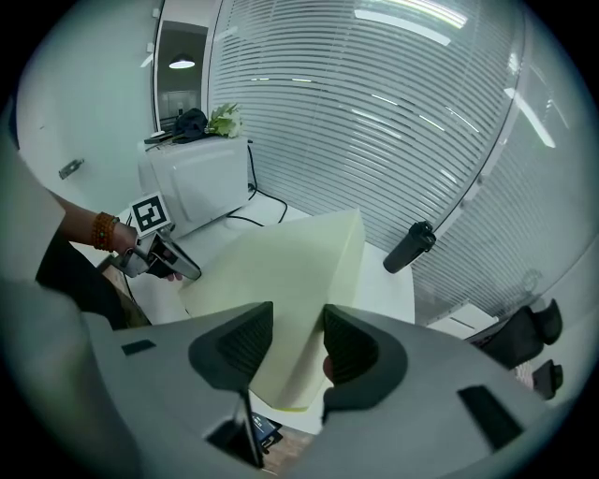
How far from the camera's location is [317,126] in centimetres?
38.7

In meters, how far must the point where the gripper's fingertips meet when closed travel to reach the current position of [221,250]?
0.357

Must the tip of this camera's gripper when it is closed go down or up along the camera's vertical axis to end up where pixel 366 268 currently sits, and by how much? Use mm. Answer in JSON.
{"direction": "down", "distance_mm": 57}

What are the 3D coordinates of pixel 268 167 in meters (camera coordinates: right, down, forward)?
(-0.136, -0.286, 0.549)

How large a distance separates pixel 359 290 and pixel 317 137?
1.654 ft

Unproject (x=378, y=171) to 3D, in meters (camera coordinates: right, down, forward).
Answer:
(0.248, -0.207, 0.395)

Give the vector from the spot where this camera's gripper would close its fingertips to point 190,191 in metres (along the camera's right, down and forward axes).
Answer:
(-0.283, -0.172, 0.202)

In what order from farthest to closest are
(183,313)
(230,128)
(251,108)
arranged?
(251,108) > (230,128) > (183,313)

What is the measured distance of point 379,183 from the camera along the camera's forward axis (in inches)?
16.38

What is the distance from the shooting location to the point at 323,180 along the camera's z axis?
49.0 cm

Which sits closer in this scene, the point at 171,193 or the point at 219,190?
the point at 171,193

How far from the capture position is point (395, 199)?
0.419 metres

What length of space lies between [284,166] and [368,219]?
37.8cm

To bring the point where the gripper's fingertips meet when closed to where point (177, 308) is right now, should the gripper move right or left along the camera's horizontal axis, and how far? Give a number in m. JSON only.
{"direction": "left", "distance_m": 0.280}

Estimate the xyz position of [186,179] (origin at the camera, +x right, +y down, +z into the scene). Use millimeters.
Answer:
(-285, -143, 283)

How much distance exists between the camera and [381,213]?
0.468 metres

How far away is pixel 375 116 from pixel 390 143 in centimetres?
9.0

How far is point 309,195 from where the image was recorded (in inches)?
21.71

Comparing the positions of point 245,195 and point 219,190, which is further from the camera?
point 245,195

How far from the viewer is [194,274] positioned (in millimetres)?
246

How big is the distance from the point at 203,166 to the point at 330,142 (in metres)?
0.383

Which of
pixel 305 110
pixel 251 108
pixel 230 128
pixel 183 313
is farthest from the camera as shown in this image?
pixel 251 108

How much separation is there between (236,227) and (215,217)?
7.8 cm

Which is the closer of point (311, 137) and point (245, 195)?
point (311, 137)

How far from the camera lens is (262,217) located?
1.677 feet

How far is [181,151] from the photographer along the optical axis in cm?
23.9

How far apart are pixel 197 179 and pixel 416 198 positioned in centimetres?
65.5
